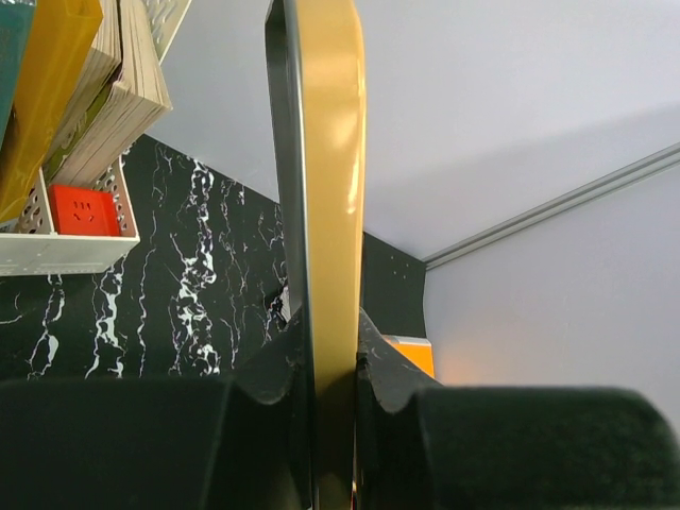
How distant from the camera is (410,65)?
563mm

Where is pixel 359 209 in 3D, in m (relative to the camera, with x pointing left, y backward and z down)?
(-0.003, -0.075, -0.009)

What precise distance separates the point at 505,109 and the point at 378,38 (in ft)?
0.850

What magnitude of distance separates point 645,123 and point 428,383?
0.884 m

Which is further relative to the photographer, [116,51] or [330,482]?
[116,51]

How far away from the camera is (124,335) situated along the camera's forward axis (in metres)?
0.473

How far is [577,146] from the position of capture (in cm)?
76.5

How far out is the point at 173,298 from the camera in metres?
0.544

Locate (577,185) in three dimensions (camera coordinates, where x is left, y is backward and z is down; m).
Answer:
(-0.505, -0.880, -0.157)

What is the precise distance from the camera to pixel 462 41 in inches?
21.30

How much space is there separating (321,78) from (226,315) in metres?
0.570

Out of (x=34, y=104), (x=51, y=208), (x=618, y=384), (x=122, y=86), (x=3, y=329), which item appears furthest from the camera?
(x=618, y=384)

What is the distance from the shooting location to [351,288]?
81 mm

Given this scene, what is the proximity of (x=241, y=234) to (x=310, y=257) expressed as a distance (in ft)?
2.090

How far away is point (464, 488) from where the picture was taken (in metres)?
0.033

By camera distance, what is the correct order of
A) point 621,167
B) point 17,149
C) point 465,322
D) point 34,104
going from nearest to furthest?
point 34,104 < point 17,149 < point 621,167 < point 465,322

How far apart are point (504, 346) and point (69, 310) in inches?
32.69

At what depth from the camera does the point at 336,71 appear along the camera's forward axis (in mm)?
65

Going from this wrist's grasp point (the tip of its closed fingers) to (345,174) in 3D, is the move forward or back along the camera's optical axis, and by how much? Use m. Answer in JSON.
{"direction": "back", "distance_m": 0.078}

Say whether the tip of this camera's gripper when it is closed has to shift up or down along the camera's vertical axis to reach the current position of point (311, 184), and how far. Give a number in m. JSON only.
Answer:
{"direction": "up", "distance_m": 0.032}

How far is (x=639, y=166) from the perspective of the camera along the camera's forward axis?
0.830 m

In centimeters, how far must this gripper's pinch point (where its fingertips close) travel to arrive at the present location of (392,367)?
6.3

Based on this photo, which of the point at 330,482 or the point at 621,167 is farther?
the point at 621,167

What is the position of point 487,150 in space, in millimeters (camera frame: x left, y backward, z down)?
(-262, -742, -195)

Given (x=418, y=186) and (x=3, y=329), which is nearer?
(x=3, y=329)

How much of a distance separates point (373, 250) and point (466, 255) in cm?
31.7

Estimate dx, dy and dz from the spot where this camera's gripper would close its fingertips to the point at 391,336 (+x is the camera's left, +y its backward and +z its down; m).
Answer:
(-0.107, -0.726, 0.144)
